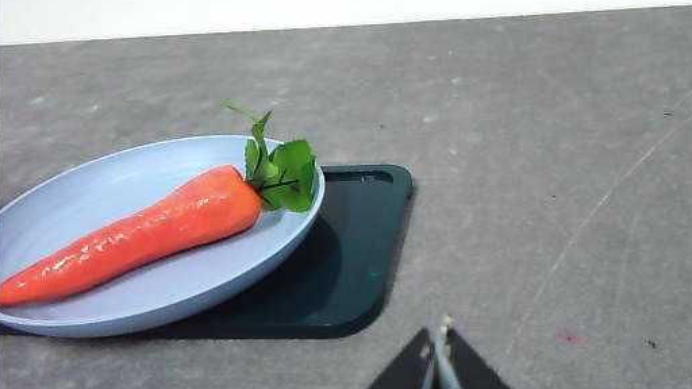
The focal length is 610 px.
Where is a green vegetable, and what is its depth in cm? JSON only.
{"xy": [280, 173], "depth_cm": 36.9}
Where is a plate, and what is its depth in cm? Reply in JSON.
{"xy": [111, 187], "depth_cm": 41.3}
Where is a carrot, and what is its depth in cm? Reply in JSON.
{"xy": [216, 204], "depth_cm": 34.7}
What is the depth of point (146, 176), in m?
0.422
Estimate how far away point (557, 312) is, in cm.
30.6
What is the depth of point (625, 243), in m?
0.347
